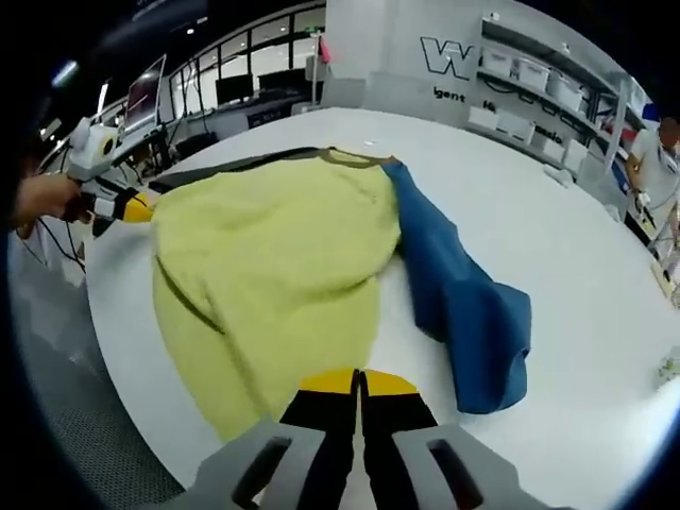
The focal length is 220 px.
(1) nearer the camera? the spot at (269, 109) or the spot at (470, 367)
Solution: The spot at (470, 367).
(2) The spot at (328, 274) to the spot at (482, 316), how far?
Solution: 11.6 centimeters.
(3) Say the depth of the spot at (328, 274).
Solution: 17.6 centimeters.
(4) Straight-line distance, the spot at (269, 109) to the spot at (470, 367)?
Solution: 249.0 centimeters.
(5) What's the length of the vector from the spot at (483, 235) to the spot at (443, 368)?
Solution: 17.3 centimeters.
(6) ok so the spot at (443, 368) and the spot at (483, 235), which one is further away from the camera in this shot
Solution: The spot at (483, 235).
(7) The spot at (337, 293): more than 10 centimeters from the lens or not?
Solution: Yes.
